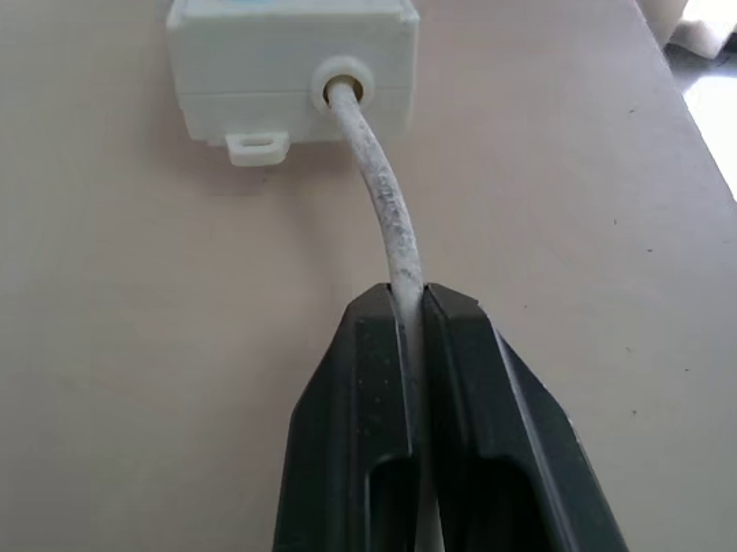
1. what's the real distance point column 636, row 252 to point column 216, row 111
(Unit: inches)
4.5 in
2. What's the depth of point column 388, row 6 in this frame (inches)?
5.0 in
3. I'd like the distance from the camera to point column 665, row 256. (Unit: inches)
5.6 in
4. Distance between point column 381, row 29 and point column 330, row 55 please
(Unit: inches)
0.5 in
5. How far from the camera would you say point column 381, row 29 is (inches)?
5.0 in
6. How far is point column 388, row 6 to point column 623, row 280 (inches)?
3.5 in
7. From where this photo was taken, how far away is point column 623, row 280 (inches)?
5.3 in
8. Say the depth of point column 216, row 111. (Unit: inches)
5.2 in
